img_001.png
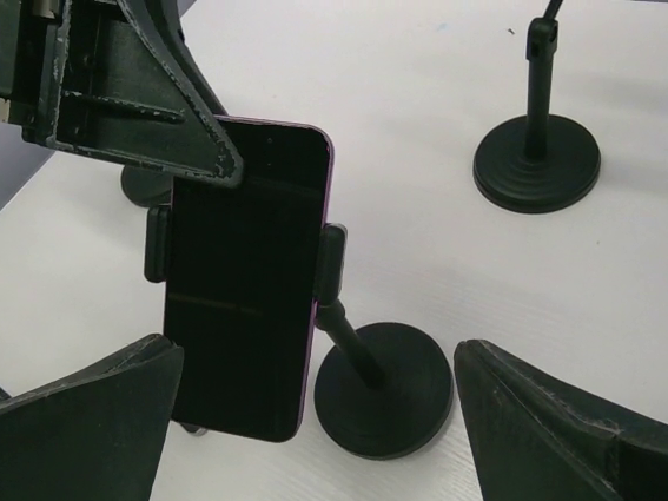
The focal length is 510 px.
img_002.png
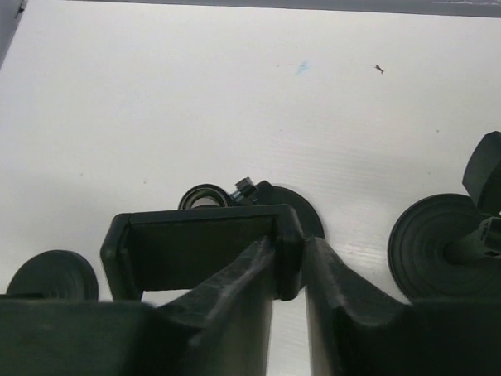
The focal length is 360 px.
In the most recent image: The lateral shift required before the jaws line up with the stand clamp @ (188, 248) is 4 cm left.
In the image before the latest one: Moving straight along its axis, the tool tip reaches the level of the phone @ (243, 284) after 6 cm.
